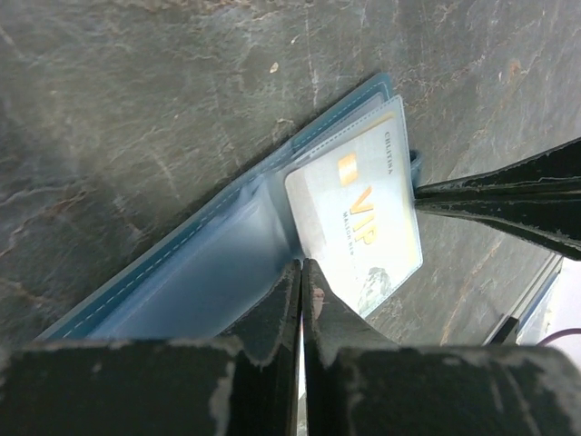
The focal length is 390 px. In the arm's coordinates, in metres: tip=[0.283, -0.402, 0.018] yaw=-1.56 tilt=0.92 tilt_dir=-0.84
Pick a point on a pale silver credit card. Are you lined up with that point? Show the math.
Pale silver credit card: at (349, 191)
Going straight down, the gripper lands at: (287, 262)
Gap right in the image ≈ 0.019 m
Gap up in the image ≈ 0.028 m
Image right, in the arm's axes = (cos(yaw), sin(yaw)) = (cos(-1.56), sin(-1.56)) = (0.011, -1.000)
Image up, in the arm's axes = (-sin(yaw), cos(yaw)) = (1.000, 0.011)
Move = gap right · image right + gap up · image up = 0.019 · (0.011, -1.000) + 0.028 · (1.000, 0.011) = (0.028, -0.019) m
New position = tip + move = (0.283, -0.402) + (0.028, -0.019) = (0.311, -0.421) m
Length of the move = √(0.028² + (-0.019)²) = 0.034 m
Lined up (within 0.02 m)? 0.034 ≥ 0.02, so no
